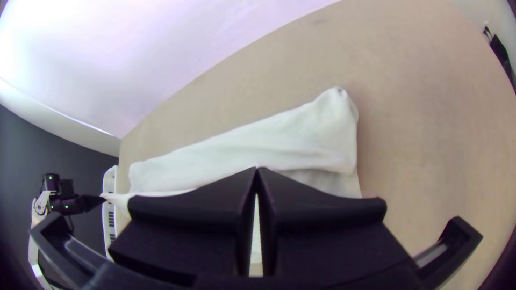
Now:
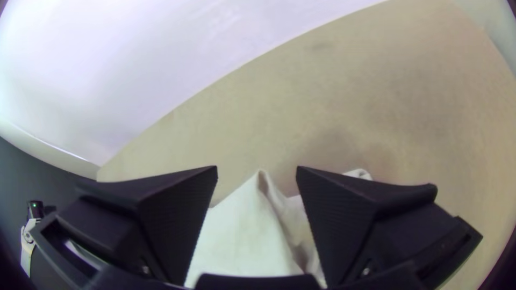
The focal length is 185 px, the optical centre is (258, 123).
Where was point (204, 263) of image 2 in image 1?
hidden
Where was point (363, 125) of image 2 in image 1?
[345, 69]
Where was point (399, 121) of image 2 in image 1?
[371, 66]
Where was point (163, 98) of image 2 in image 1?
[194, 67]
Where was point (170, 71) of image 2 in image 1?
[202, 44]
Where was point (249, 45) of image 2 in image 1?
[267, 24]
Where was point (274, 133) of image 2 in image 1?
[285, 77]
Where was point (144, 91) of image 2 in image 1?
[178, 61]
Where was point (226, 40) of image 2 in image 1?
[249, 19]
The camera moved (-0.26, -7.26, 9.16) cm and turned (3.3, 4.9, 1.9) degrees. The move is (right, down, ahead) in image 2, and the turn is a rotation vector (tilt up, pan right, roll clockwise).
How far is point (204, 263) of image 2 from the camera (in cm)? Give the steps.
Match in image 1: hidden, so can't triangulate
Depth by eye ≈ 18.8 cm
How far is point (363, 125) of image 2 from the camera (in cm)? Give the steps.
Match in image 1: (345, 69)
Lens distortion: too large to triangulate
Depth by eye ≈ 16.8 cm
